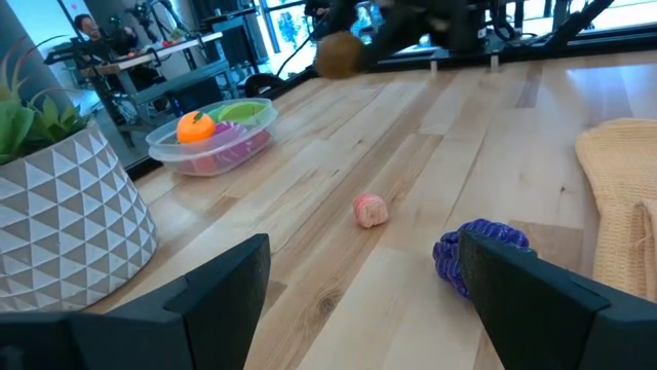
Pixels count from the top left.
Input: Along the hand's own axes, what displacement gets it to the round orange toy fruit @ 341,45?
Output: left: 0.2 cm / up: 7.6 cm / forward: 26.6 cm
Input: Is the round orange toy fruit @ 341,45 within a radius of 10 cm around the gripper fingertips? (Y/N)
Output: N
